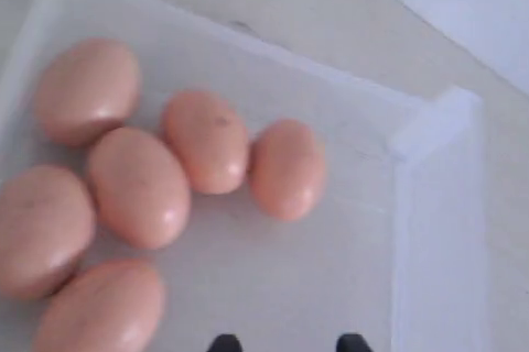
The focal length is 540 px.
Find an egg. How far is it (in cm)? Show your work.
Location: (86, 92)
Edges: (37, 119), (136, 62)
Size in the image = √((136 − 37)² + (119 − 62)²) = 114 px
Actual size ≈ 5.6 cm
Distance = focal length × actual size / size in the image = 540 × 5.6 / 114 = 26.5 cm
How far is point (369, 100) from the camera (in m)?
0.38
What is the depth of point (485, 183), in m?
0.40
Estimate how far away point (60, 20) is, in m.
0.30
